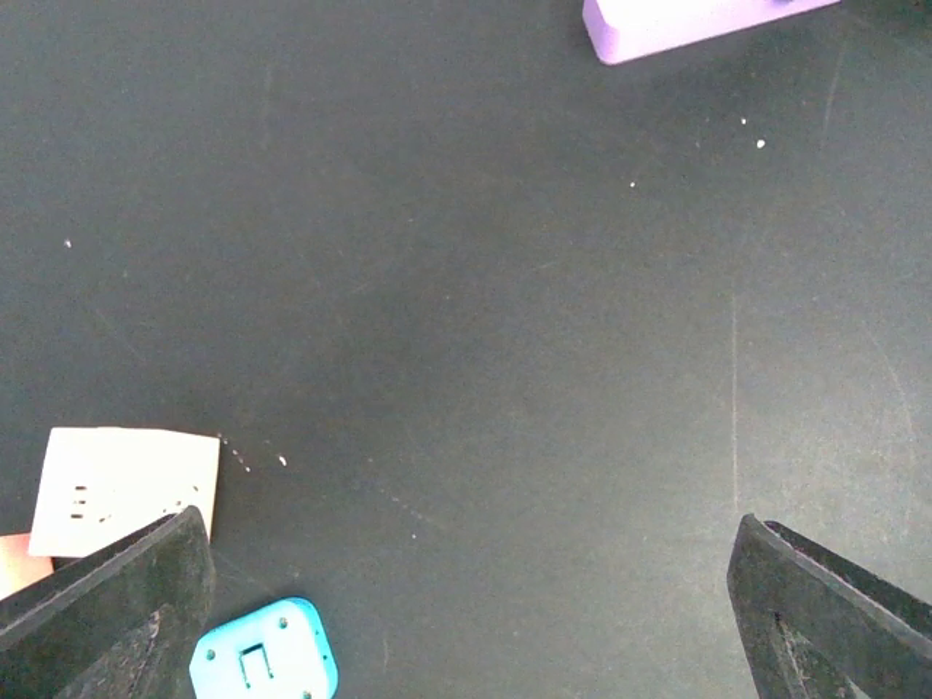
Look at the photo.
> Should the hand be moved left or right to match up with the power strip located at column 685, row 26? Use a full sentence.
From the hand's current position, the power strip located at column 685, row 26 is to the right.
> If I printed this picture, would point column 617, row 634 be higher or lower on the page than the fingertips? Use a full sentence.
In the picture, point column 617, row 634 appears lower than the fingertips.
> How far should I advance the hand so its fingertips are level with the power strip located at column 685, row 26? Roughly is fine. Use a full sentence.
Ignoring sideways offset, the power strip located at column 685, row 26 is ahead of the fingertips along the tool axis by 32 cm.
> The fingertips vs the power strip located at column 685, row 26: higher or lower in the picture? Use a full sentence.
In the picture, the fingertips appear lower than the power strip located at column 685, row 26.
